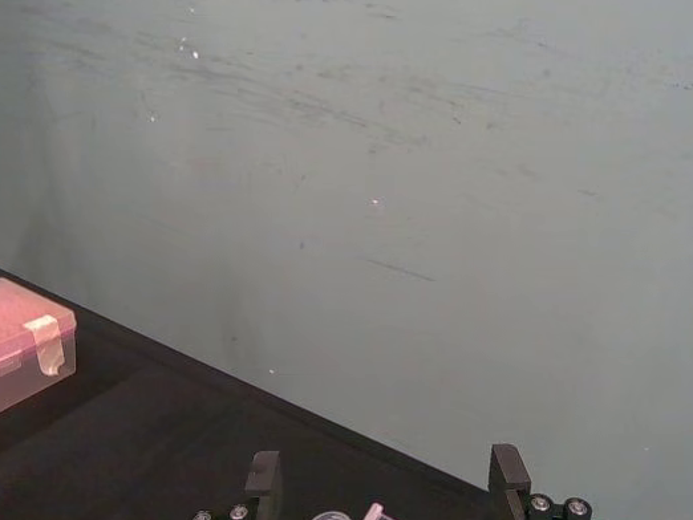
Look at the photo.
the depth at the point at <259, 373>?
Along the camera's viewing axis, the point at <259, 373> is 92.1 centimetres out.
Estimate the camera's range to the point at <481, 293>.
The point at <481, 293> sits 69.4 centimetres from the camera.
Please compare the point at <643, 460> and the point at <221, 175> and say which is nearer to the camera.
Between the point at <643, 460> and the point at <221, 175>, the lens is nearest to the point at <643, 460>.
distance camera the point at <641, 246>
The point at <641, 246> sits 58.6 centimetres from the camera.
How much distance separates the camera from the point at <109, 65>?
From the lens, the point at <109, 65> is about 81.9 centimetres away.
